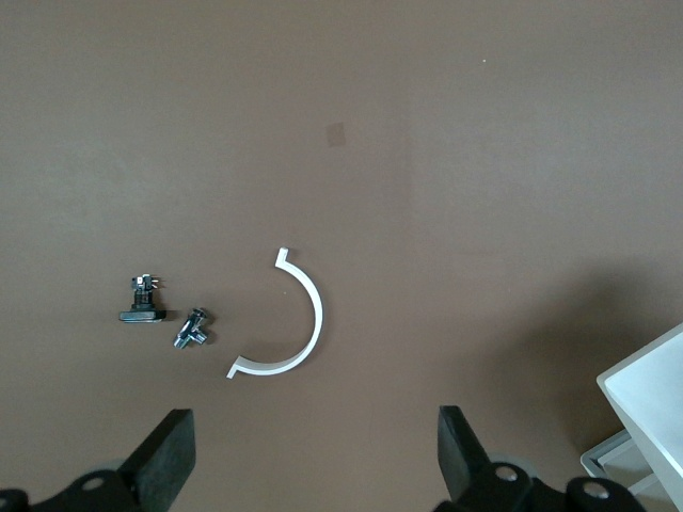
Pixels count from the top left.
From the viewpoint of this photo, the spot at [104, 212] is five hundred seventy millimetres away.
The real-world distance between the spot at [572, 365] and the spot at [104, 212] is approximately six hundred eighty-four millimetres.
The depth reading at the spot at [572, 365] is five hundred seventy millimetres.
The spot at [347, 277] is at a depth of five hundred sixty-nine millimetres.
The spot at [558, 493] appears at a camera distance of one hundred four millimetres.
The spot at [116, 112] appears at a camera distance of five hundred fifty-six millimetres.
